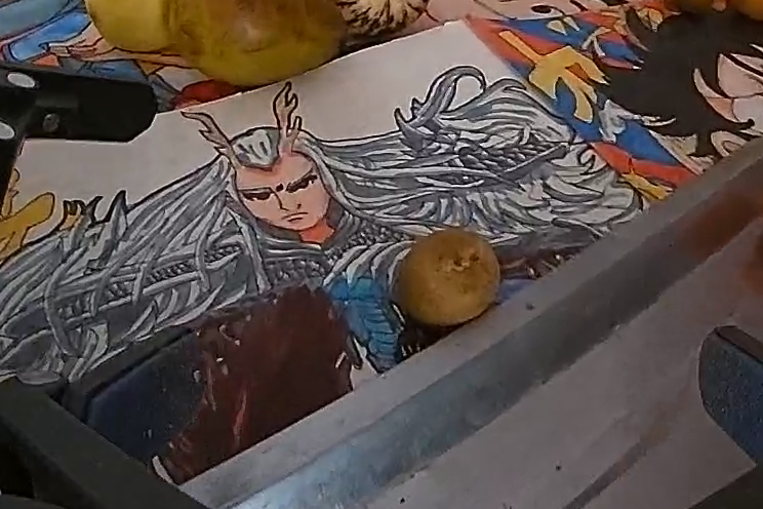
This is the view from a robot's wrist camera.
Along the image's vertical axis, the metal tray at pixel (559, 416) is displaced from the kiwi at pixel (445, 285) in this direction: down.
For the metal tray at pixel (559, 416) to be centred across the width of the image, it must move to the left.
